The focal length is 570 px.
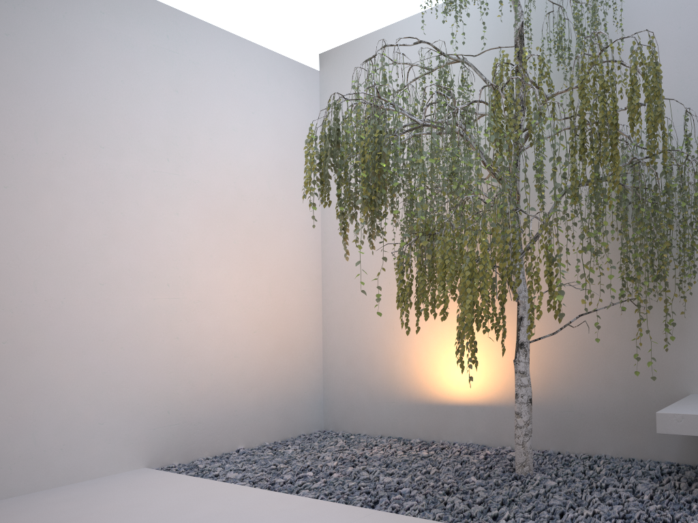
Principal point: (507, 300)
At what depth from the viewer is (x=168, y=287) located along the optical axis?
3.97 meters

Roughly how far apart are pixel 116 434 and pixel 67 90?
85.1 inches

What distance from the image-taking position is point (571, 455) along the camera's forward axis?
371 centimetres

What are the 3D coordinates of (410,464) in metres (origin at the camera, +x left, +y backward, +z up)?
(0.62, -3.66, -1.05)

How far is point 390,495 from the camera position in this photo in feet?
10.0

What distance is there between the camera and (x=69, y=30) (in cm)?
353

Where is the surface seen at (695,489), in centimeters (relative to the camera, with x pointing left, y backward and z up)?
(-94, -286, -95)

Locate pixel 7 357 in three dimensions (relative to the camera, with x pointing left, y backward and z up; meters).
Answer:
(2.81, -3.21, -0.32)

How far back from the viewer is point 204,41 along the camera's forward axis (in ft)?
14.0

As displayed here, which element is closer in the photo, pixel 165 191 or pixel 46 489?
pixel 46 489

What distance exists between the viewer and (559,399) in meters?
3.86

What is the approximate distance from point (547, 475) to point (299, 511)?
52.0 inches

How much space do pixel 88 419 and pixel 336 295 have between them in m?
1.98

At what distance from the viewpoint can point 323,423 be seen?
506 cm

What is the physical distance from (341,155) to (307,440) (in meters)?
2.79

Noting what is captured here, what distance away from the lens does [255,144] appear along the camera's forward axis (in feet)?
15.1

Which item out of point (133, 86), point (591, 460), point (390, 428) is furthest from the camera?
point (390, 428)

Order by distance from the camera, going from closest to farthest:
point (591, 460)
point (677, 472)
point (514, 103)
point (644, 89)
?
1. point (644, 89)
2. point (514, 103)
3. point (677, 472)
4. point (591, 460)

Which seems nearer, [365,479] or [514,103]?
[514,103]

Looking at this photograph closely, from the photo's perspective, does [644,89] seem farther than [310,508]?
No

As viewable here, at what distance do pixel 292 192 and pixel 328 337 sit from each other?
129 centimetres

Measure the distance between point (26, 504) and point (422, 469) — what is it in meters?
2.09

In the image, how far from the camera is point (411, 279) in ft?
9.23
